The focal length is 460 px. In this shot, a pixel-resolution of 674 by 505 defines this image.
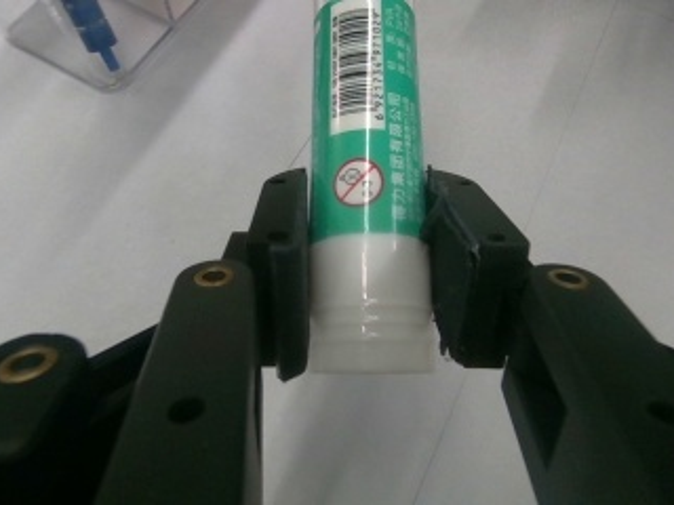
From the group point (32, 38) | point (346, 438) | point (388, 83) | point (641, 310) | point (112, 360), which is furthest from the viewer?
point (32, 38)

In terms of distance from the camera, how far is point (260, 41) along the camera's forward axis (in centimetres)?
19.9

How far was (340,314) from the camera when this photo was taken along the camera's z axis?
0.253ft

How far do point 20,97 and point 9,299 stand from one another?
0.277 feet

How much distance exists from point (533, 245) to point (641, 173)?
0.203ft

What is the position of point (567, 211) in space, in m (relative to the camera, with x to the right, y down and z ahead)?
(0.092, -0.016, 0.182)

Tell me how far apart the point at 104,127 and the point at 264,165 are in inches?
2.58

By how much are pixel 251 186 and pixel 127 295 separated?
2.35 inches

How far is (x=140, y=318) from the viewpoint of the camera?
156mm

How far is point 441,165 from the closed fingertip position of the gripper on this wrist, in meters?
0.091

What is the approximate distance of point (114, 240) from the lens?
0.540 feet

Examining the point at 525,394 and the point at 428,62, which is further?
the point at 428,62

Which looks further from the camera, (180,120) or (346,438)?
(180,120)

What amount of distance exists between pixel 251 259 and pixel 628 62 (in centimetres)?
22.2

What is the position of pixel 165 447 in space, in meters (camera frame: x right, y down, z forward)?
(-0.017, 0.020, 0.046)

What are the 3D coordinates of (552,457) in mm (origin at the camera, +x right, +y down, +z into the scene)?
(30, 28, 63)

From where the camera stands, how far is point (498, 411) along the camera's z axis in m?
0.153

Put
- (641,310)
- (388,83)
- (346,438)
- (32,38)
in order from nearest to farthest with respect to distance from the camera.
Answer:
(388,83), (346,438), (641,310), (32,38)

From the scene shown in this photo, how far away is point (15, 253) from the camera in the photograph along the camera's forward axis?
16.0cm

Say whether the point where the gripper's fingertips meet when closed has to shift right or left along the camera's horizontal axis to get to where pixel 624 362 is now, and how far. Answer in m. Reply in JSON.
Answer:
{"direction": "right", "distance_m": 0.031}

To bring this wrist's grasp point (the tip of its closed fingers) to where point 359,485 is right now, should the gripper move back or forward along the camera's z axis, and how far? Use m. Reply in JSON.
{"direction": "forward", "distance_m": 0.035}

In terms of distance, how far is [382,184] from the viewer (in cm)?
8.2

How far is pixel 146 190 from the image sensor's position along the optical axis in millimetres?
172

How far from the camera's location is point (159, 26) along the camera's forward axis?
0.197m

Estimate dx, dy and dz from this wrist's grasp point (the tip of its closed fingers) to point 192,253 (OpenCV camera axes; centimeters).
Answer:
(-5.6, 0.5, 5.7)

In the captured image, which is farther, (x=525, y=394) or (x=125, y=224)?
(x=125, y=224)

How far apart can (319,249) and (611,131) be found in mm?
176
